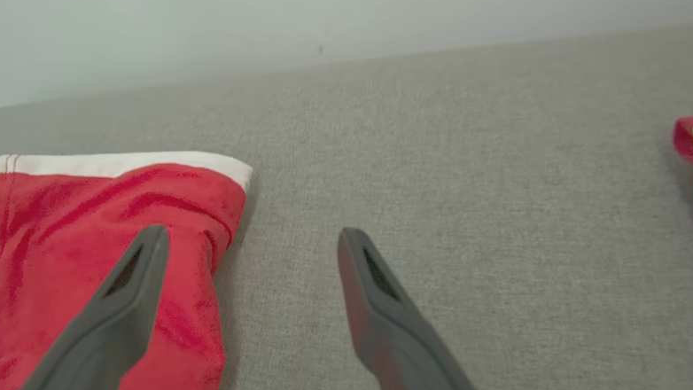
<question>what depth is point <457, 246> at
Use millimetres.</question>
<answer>Point <457, 246> sits about 232 mm away.</answer>
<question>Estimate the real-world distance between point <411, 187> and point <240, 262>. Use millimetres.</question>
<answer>~105 mm</answer>
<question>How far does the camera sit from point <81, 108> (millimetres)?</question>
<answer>Point <81, 108> sits about 393 mm away.</answer>
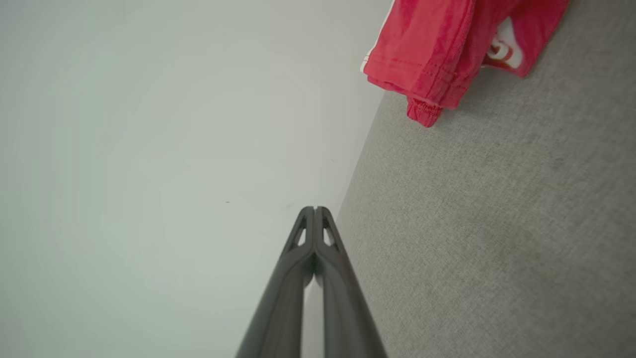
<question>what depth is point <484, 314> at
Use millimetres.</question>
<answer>Point <484, 314> sits about 140 mm away.</answer>
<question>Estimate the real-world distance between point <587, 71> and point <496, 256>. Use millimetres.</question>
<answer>~109 mm</answer>
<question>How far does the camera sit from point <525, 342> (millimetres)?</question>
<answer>Point <525, 342> sits about 116 mm away.</answer>
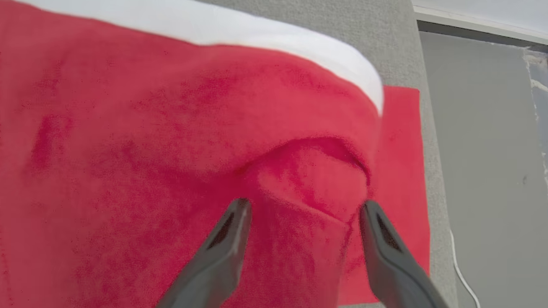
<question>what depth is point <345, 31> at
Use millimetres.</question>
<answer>Point <345, 31> sits about 255 mm away.</answer>
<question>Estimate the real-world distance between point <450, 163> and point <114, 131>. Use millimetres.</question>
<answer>~765 mm</answer>
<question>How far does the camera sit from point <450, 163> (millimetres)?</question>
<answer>Point <450, 163> sits about 727 mm away.</answer>
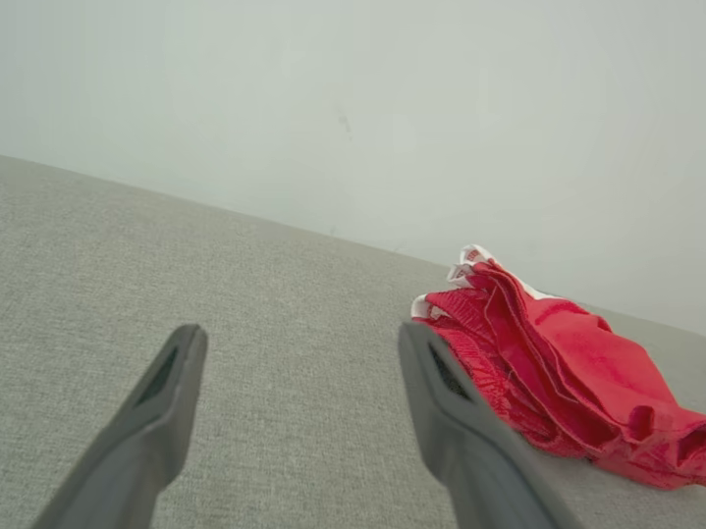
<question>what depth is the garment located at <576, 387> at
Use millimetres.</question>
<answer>The garment located at <576, 387> sits about 266 mm away.</answer>
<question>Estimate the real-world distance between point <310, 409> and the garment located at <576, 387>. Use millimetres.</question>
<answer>~140 mm</answer>
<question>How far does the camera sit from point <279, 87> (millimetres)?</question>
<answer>Point <279, 87> sits about 577 mm away.</answer>
